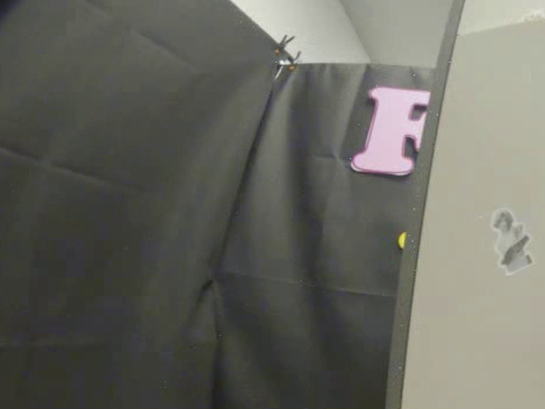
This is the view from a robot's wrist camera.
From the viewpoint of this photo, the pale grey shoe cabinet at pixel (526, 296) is 27.4 centimetres away.
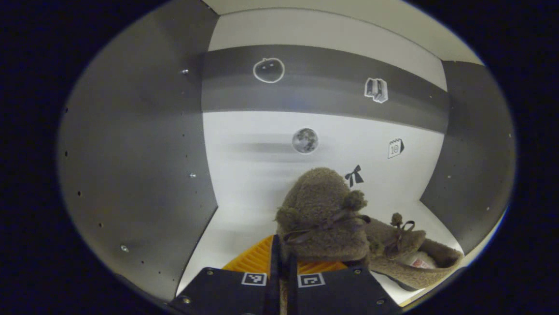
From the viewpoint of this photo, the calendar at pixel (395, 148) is 22.1 centimetres away.
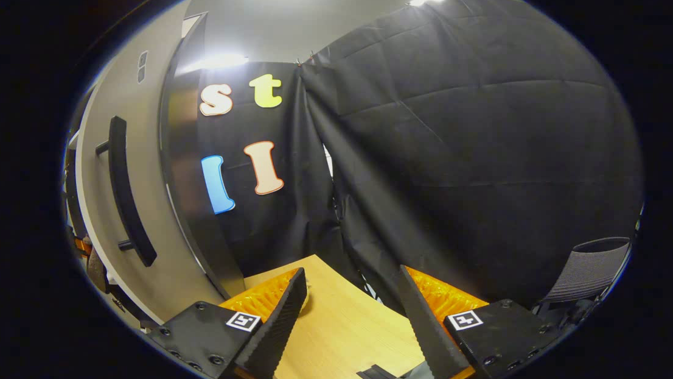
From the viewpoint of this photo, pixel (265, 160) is 98.8 centimetres away.
